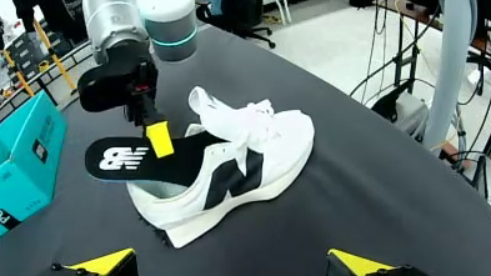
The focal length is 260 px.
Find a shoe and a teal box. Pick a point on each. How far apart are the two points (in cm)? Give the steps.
Shoe: at (264, 149), depth ≈ 36.2 cm
Teal box: at (14, 176), depth ≈ 43.8 cm
Offset in the image plane ≈ 53.3 cm
Depth offset = 43.8 − 36.2 = 7.6 cm
Straight-line distance = √(offset in the image plane² + depth offset²) = √(53.3² + 7.6²) = 53.8 cm
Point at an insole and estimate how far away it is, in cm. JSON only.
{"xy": [114, 160], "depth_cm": 30.3}
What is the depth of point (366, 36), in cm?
225.1
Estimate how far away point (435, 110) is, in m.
0.67
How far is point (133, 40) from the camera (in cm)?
35.4
